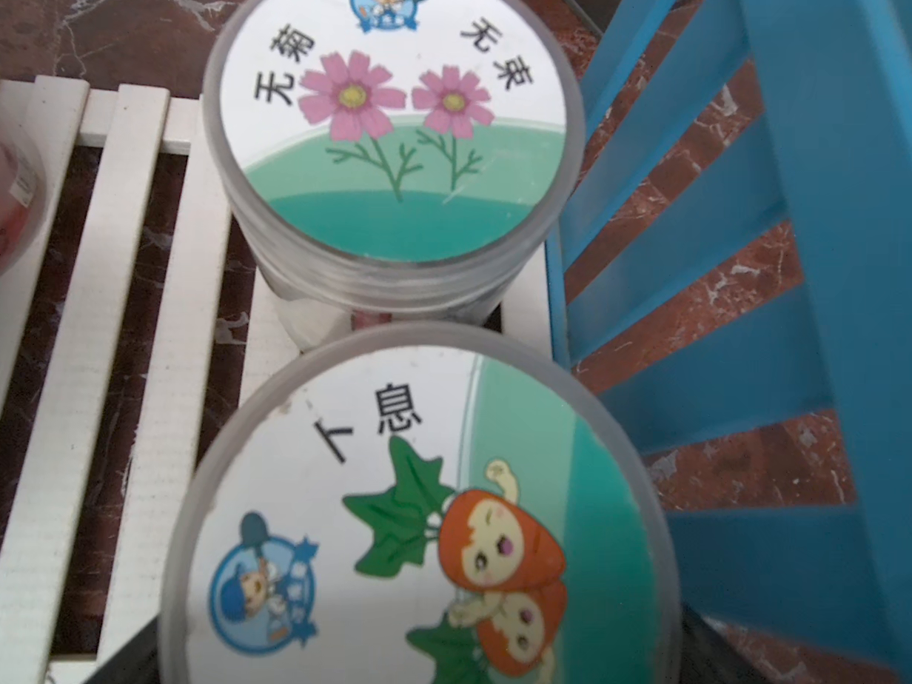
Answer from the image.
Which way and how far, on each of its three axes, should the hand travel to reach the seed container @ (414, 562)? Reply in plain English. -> Move 0.1 in to the left, 0.8 in up and 0.2 in back.
